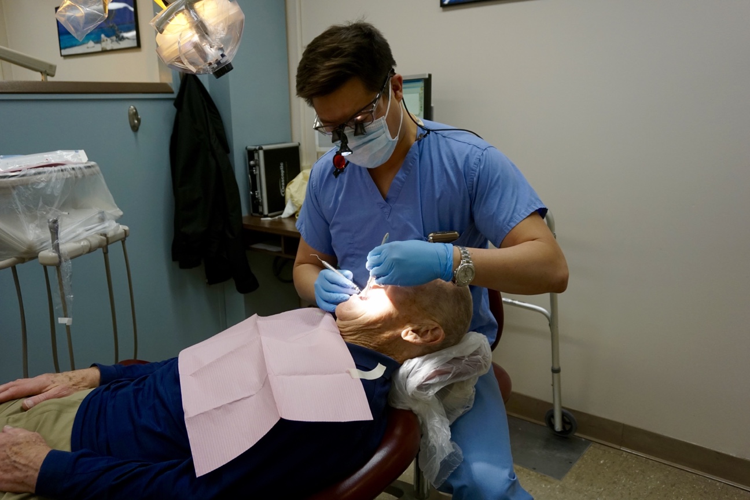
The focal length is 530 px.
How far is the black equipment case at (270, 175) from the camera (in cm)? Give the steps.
Opposite edges: (273, 144), (273, 216)
Physical size ≈ 34.9 cm
Size in the image = 216 − 144 = 72 px
Depth = focal length × physical size ÷ size in the image = 530 × 34.9 ÷ 72 = 256.9 cm
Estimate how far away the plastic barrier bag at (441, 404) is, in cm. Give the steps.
Opposite edges: (480, 333), (435, 487)
Physical size ≈ 36.0 cm
Size in the image = √((480 − 435)² + (487 − 333)²) = 160 px
Depth = focal length × physical size ÷ size in the image = 530 × 36.0 ÷ 160 = 119.2 cm
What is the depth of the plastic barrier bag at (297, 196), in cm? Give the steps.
Opposite edges: (307, 168), (297, 218)
Physical size ≈ 24.4 cm
Size in the image = √((307 − 297)² + (218 − 168)²) = 51 px
Depth = focal length × physical size ÷ size in the image = 530 × 24.4 ÷ 51 = 253.6 cm
